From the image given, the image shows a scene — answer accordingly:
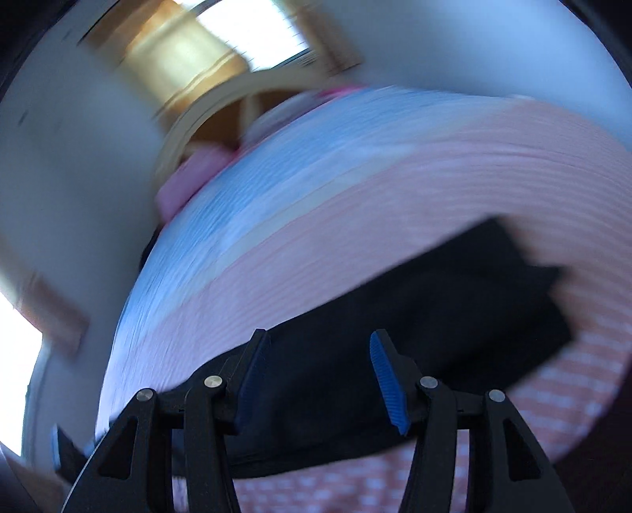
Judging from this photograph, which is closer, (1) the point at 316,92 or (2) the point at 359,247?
(2) the point at 359,247

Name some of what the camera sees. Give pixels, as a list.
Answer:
- pants (395, 336)

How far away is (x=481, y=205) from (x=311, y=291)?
221mm

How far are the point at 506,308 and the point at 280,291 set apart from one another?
26.2 centimetres

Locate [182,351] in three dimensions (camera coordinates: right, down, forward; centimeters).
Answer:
(-25.4, 14.9, 38.2)

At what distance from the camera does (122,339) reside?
2.156ft

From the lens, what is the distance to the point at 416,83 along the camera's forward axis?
1.42 m

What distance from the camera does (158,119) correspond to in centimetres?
128.3

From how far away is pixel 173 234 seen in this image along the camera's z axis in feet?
3.39

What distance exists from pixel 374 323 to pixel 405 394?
0.465 ft

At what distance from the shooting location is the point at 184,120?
52.75 inches

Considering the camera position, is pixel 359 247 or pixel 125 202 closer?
pixel 359 247

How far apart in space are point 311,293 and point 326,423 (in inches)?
5.87

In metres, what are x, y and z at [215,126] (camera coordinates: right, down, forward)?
(-0.768, -1.078, 1.448)

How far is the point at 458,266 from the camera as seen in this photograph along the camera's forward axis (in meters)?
0.19

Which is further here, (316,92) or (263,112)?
(263,112)

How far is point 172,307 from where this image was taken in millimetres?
513

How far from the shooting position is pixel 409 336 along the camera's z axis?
0.18m
